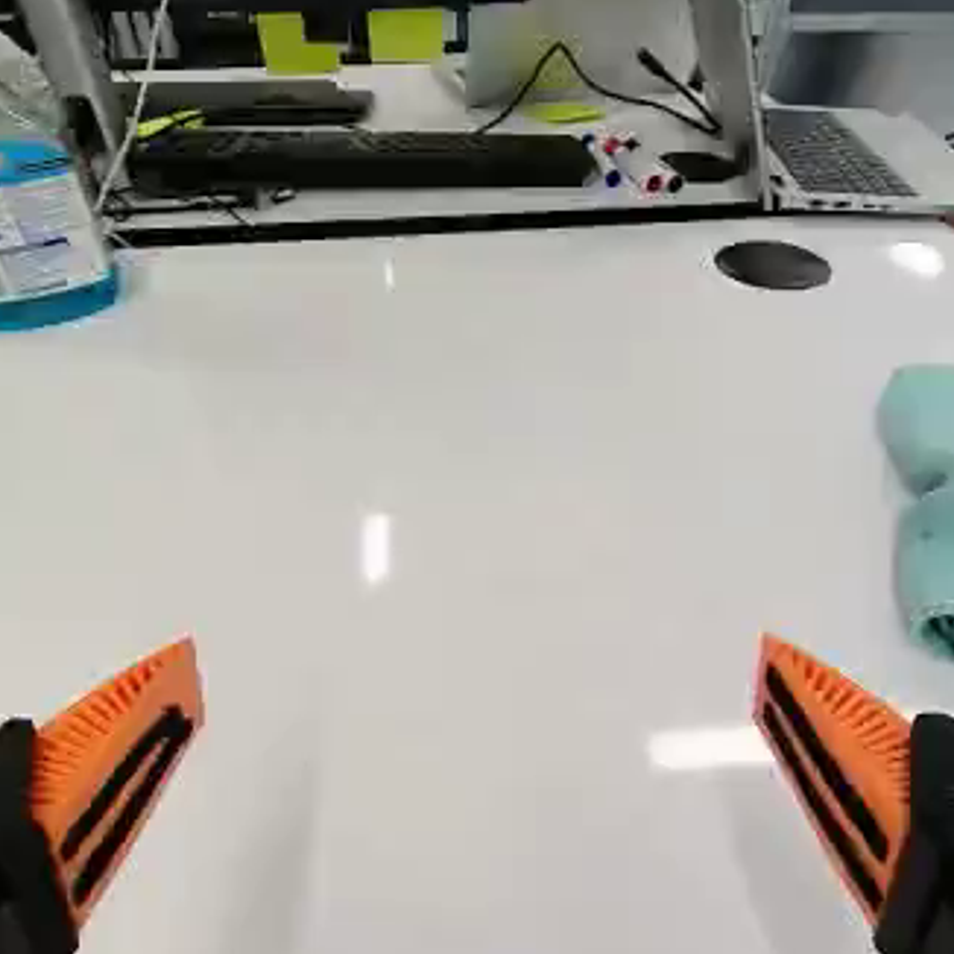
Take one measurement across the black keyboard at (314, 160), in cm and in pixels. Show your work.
Actual size ≈ 43.1 cm
Edges: (133, 160), (589, 160)
Size in the image = 589 - 133 = 456 px
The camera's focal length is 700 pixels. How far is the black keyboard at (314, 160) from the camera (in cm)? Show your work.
Distance from the camera = focal length · actual size / size in the image = 700 · 43.1 / 456 = 66.2 cm
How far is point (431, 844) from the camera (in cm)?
22.6
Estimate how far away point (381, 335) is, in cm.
48.5
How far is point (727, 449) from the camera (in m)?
0.388
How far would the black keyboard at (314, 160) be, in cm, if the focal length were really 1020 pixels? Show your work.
Distance from the camera = focal length · actual size / size in the image = 1020 · 43.1 / 456 = 96.4 cm
